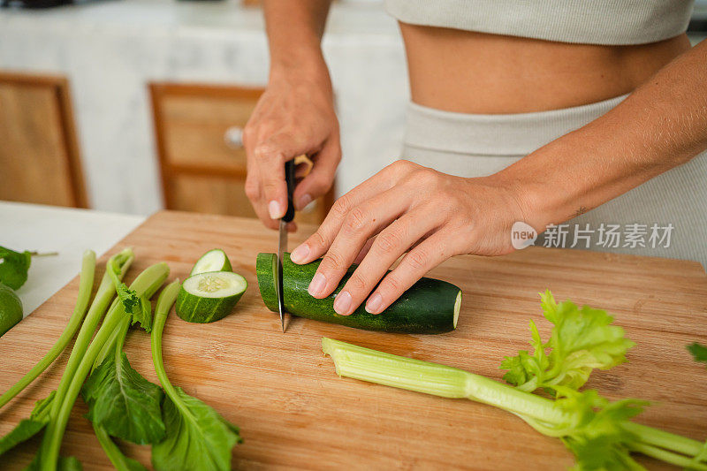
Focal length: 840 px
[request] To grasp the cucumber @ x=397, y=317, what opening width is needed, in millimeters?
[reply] I'd say 44 millimeters.
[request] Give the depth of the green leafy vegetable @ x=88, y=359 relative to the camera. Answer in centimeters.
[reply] The camera is 56.5 centimeters from the green leafy vegetable @ x=88, y=359.
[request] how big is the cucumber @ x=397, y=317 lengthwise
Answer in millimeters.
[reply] Roughly 143 millimeters at its longest.
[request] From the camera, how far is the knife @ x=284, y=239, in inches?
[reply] Somewhere near 26.4 inches.
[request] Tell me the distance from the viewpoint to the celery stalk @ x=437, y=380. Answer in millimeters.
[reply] About 544 millimeters.
